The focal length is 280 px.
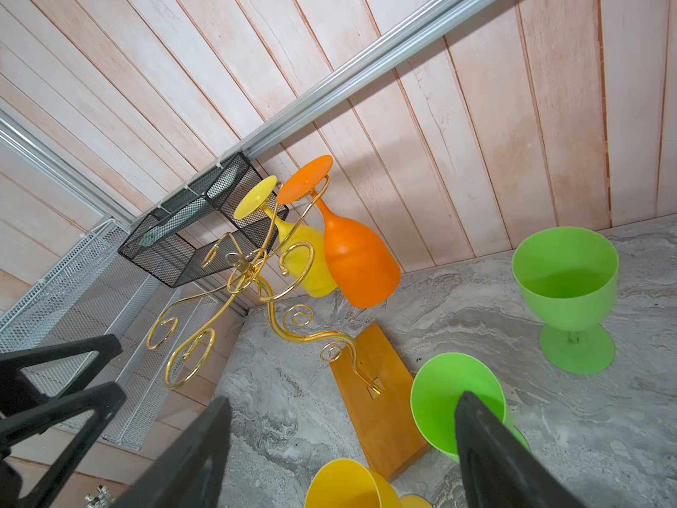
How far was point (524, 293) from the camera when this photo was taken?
0.292 metres

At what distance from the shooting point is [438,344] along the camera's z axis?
1.580 feet

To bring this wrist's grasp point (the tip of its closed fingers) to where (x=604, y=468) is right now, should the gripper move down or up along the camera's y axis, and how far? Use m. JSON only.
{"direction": "down", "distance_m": 0.158}

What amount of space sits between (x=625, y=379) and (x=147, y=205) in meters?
0.897

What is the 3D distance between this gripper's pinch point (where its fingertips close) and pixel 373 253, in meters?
0.244

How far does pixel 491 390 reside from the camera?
274 mm

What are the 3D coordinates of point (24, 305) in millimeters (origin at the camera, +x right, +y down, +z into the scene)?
(-566, 86, 513)

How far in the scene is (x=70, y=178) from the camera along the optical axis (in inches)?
24.72

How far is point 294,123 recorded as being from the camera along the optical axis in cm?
42.6

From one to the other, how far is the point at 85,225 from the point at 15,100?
0.798ft

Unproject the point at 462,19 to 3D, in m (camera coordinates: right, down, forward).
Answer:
(0.128, -0.226, 0.289)

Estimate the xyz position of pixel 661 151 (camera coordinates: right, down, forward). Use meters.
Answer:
(0.406, -0.120, 0.353)

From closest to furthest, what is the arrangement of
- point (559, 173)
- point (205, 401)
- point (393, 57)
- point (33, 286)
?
point (393, 57)
point (559, 173)
point (33, 286)
point (205, 401)

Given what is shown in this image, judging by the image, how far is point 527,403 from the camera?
364mm

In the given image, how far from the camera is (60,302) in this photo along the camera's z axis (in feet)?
1.766

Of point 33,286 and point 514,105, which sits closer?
point 514,105

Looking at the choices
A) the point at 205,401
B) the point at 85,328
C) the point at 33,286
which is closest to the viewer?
the point at 33,286

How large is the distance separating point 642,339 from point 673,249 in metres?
0.130

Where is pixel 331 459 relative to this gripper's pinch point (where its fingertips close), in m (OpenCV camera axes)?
(-0.012, 0.265, 0.374)

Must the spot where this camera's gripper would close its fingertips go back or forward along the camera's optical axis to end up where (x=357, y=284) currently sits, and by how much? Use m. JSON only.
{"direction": "forward", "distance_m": 0.245}

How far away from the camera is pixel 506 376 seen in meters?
0.394

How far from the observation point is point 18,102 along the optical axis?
54.0 centimetres

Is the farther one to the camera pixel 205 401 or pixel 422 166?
pixel 205 401

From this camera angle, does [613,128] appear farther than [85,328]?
No

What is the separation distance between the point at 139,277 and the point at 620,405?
922 millimetres

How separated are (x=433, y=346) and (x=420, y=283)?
0.130 meters

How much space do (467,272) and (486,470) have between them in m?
0.494
